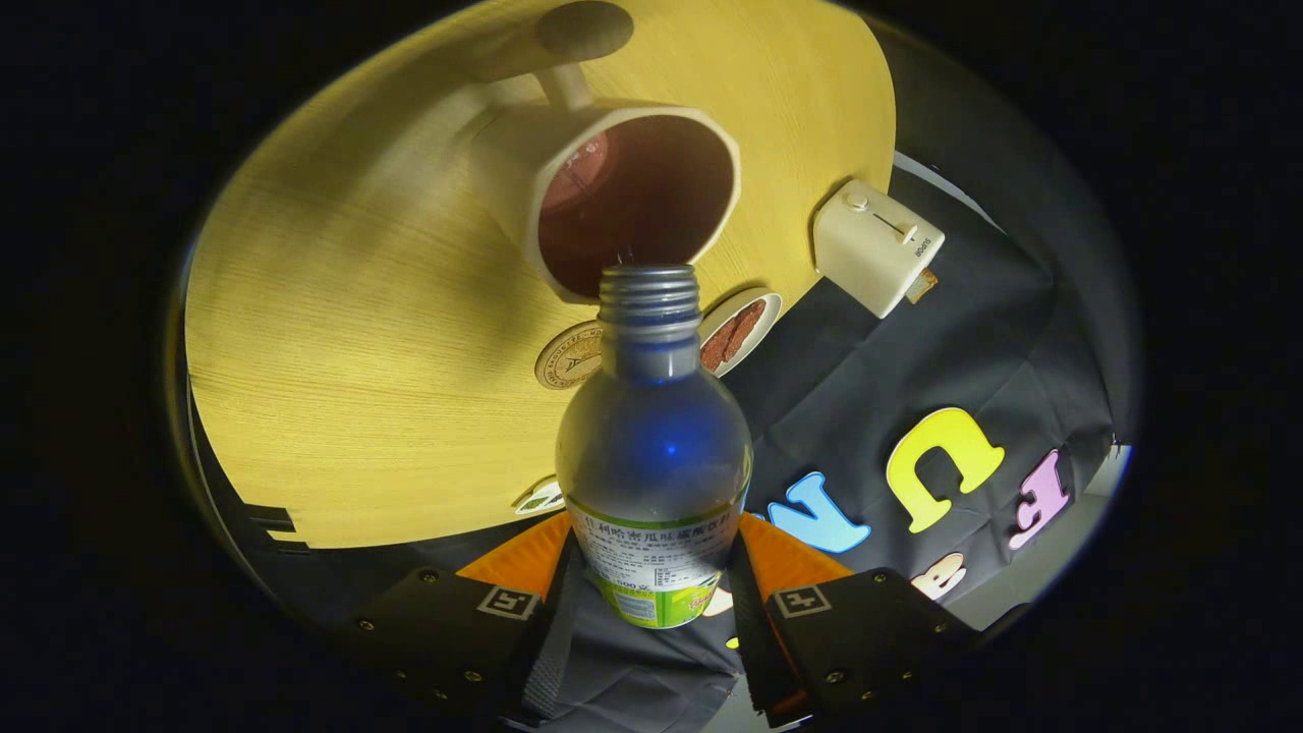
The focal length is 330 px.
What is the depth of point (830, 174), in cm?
33.3
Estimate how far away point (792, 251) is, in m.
0.46
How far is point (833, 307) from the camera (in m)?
0.69
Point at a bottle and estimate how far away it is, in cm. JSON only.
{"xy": [654, 439], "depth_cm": 8.3}
